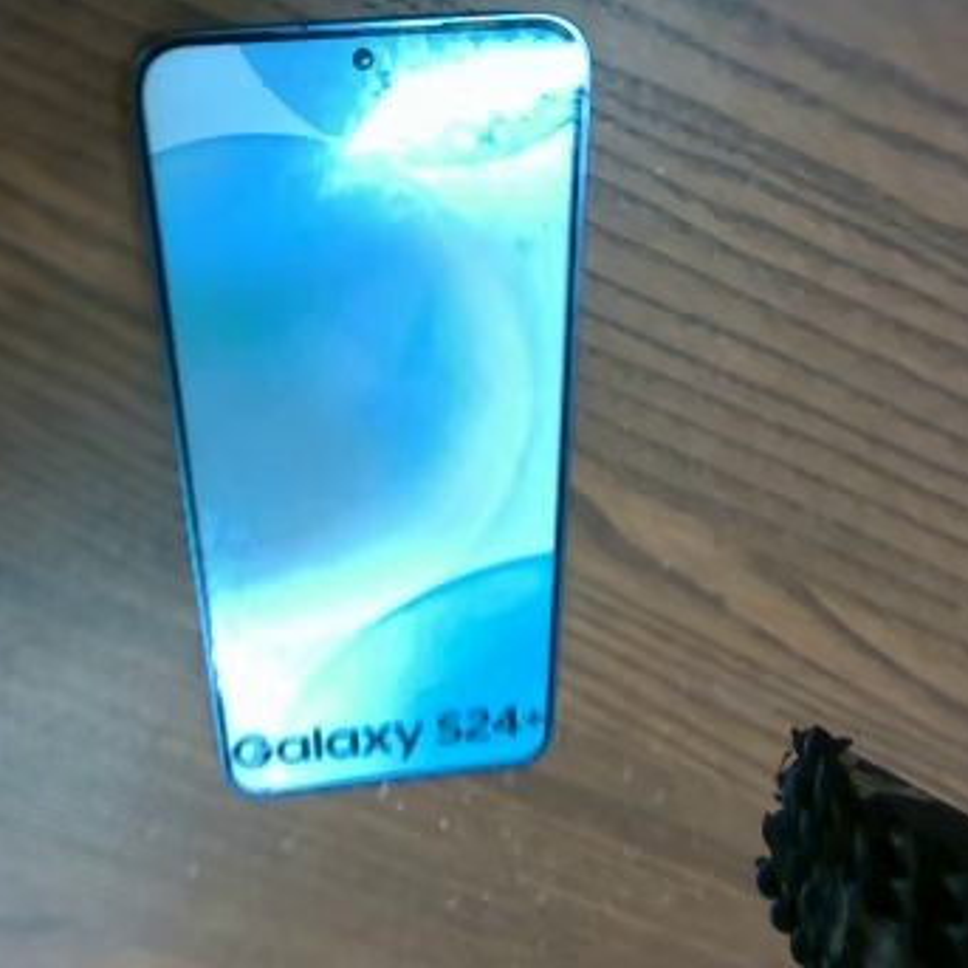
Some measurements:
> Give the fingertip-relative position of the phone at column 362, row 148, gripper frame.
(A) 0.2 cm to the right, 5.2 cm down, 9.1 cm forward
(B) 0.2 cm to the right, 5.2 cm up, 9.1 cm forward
B
